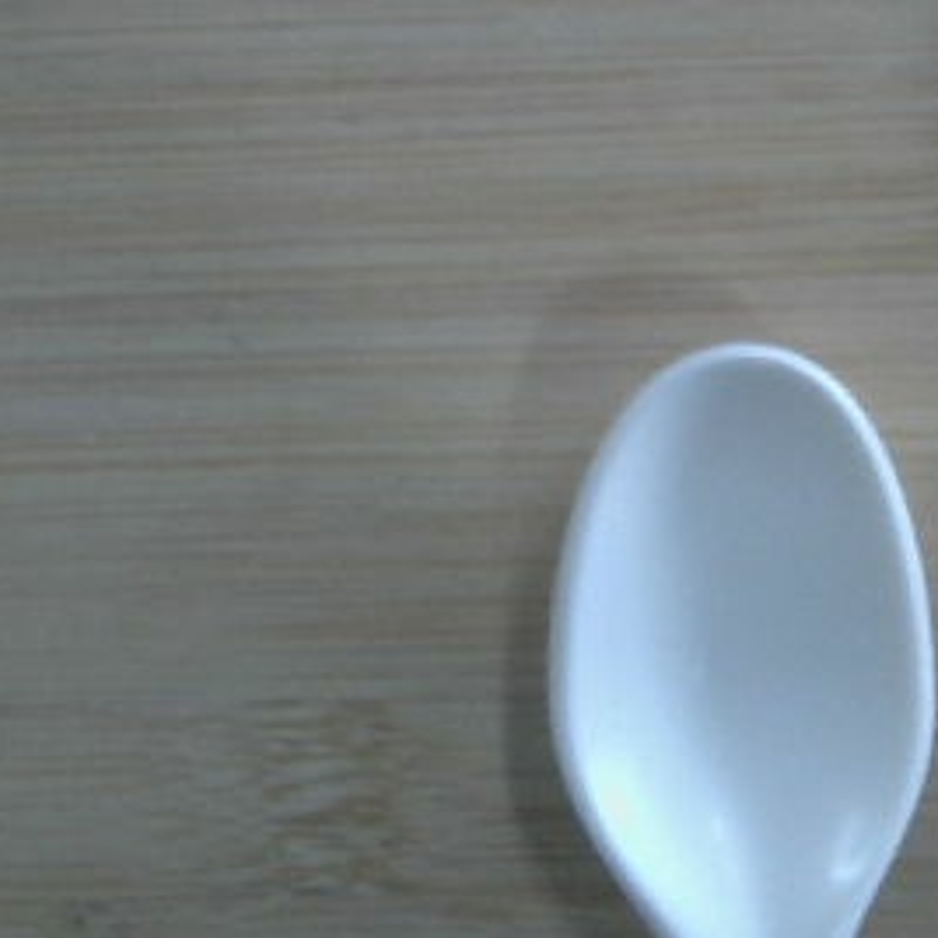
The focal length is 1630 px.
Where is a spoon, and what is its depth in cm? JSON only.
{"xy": [743, 645], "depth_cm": 14.4}
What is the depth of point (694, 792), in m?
0.14
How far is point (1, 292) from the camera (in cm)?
15.2
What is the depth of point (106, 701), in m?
0.15
